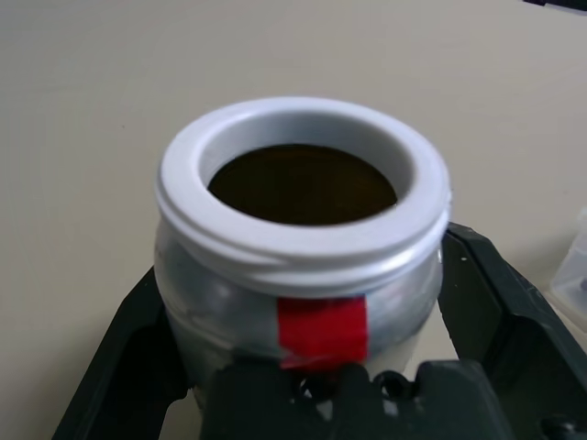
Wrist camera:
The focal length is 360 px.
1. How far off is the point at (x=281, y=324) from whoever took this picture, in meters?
Approximately 0.064 m.
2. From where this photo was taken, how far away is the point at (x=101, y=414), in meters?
Around 0.065 m.
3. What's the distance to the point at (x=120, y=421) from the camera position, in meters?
About 0.070 m from the camera.
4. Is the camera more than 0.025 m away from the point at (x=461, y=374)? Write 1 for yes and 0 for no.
1
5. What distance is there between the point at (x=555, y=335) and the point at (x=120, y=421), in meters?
~0.086 m
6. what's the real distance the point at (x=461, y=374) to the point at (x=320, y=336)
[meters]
It's about 0.025 m.
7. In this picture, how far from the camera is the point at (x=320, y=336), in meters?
0.063 m or so.
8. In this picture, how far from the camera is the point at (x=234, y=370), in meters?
Close to 0.063 m.
